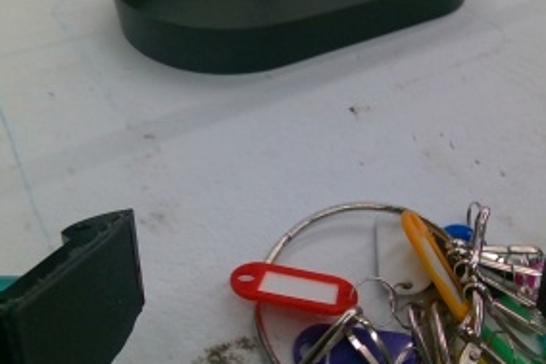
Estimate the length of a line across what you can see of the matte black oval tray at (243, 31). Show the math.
Actual span ≈ 20.5 cm
Edges: (122, 23), (416, 23)
Apparent span = 416 − 122 = 294 px
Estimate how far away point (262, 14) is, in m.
0.30
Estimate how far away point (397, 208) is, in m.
0.20
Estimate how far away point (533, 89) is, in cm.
27.2
